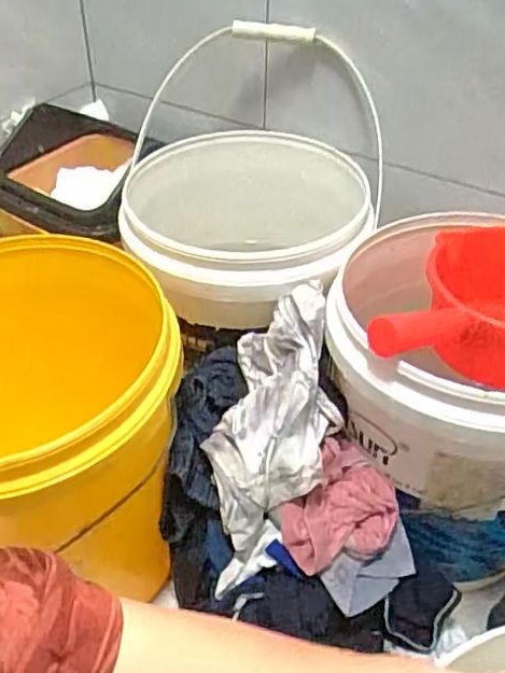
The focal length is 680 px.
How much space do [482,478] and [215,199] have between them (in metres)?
0.50

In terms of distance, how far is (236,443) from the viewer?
2.134ft

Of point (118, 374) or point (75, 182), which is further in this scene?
point (75, 182)

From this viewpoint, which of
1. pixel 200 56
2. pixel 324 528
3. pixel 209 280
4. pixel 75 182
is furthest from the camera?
pixel 75 182

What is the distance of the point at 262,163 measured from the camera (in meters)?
0.90

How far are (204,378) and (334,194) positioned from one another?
335 mm

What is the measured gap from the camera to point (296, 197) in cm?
92.3

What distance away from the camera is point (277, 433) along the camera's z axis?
663 millimetres

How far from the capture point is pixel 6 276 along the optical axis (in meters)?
0.75

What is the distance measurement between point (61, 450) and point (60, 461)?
1.2 centimetres

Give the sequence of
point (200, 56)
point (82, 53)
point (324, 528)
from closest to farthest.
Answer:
point (324, 528) < point (200, 56) < point (82, 53)

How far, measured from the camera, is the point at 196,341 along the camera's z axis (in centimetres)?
80.4

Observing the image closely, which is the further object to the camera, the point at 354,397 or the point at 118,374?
the point at 118,374

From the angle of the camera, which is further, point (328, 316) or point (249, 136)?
point (249, 136)

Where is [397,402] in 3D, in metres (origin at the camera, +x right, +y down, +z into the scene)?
(0.129, 0.059, 0.611)

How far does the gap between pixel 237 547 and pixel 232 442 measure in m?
0.10

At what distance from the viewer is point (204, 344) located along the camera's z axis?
80.4cm

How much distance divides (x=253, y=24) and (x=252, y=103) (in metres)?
0.15

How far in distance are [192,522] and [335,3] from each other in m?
0.61

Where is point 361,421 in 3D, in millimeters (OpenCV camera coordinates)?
(109, 85, 686)

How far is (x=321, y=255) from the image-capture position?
71.7cm

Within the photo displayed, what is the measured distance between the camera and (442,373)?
578 mm

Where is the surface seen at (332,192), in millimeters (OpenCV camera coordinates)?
(105, -191, 908)
